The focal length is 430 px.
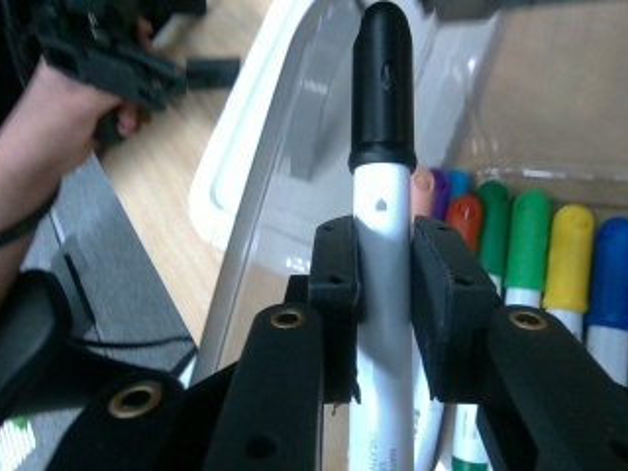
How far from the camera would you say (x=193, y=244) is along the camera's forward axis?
31.5cm

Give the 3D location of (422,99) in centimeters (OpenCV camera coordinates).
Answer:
(6.4, -8.0, 24.5)

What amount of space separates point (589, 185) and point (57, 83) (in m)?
0.349

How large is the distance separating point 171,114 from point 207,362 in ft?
0.997

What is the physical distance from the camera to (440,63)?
24.6 cm

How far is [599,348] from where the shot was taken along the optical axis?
16.4 cm

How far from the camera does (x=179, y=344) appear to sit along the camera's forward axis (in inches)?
44.98

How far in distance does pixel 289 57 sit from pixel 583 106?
0.528 feet

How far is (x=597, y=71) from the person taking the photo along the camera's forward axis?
0.207 metres

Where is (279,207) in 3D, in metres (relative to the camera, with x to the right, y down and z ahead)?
(-0.022, -0.018, 0.277)

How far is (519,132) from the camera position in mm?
219

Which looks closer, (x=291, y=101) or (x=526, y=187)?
(x=291, y=101)

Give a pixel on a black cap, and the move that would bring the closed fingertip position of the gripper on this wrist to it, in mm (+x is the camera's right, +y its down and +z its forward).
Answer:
[381, 89], offset (1, -44, -3)

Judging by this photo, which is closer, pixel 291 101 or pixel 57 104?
pixel 291 101

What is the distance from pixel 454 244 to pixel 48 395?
48.5cm

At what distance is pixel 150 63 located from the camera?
0.952 feet

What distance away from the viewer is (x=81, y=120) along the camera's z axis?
330 mm

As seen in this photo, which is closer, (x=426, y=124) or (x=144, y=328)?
(x=426, y=124)
